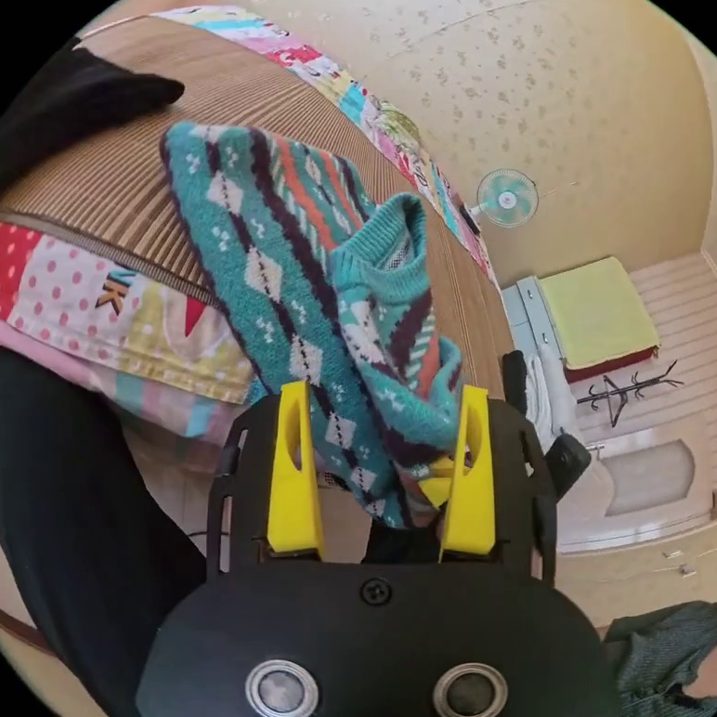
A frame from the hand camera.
Looking at this photo, what's the depth of pixel x=183, y=281?
0.8 feet
What distance is the wall fan seen at x=507, y=198 from the camera at?
4.9 feet
how far the yellow-topped cabinet seen at x=599, y=314 from the wall fan seen at x=507, y=198
5.3 feet
Distance from camera to pixel x=609, y=275 minus distance to pixel x=554, y=194: what is it?
1.0 feet
